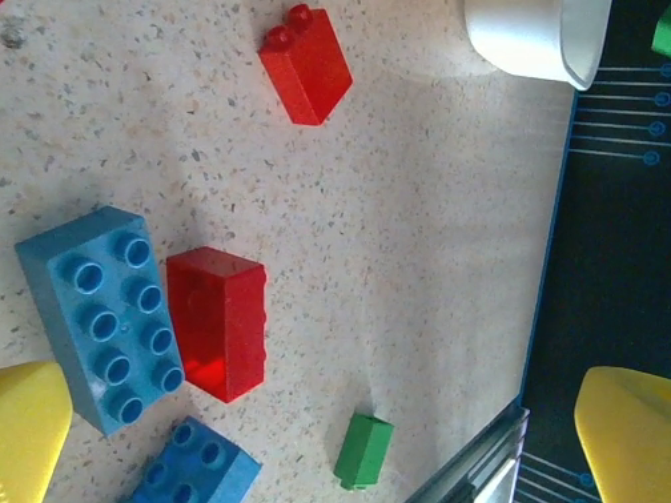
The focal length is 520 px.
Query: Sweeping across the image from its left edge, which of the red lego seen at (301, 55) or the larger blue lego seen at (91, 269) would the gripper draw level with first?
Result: the larger blue lego
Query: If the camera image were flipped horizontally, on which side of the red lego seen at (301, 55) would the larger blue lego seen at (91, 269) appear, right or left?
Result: right
